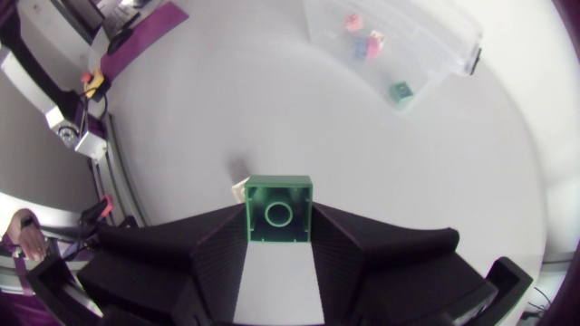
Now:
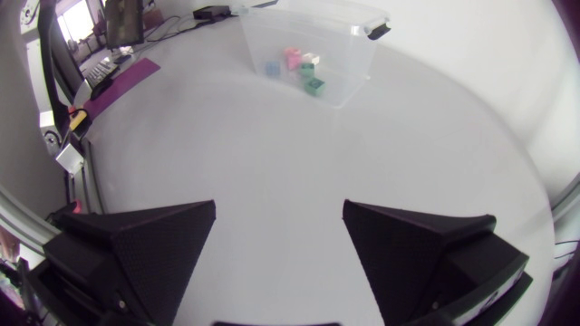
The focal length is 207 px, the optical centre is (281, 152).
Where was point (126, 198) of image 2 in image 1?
[162, 193]
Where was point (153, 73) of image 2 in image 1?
[180, 24]
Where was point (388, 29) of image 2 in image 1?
[480, 50]
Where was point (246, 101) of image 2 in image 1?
[301, 84]
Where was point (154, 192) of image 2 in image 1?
[194, 191]
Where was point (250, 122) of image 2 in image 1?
[306, 117]
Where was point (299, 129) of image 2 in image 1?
[360, 136]
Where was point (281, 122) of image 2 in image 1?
[341, 123]
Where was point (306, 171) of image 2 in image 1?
[361, 192]
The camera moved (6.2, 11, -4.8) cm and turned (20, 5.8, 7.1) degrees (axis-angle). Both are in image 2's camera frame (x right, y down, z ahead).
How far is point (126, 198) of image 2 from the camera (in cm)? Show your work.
In image 1: (162, 193)
Lens distortion: too large to triangulate
Depth by eye ≈ 28.7 cm
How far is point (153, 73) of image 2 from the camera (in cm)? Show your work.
In image 1: (180, 24)
Lens distortion: too large to triangulate
Depth by eye ≈ 56.5 cm
